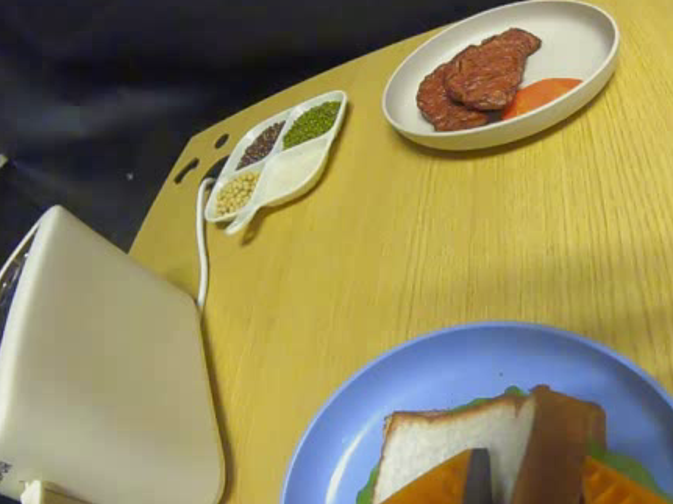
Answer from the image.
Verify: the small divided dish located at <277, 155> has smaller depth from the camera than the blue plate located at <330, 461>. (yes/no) no
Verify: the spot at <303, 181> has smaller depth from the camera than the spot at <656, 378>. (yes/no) no
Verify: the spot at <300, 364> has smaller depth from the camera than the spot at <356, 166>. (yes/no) yes
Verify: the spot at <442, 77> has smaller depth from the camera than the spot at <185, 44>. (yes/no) yes
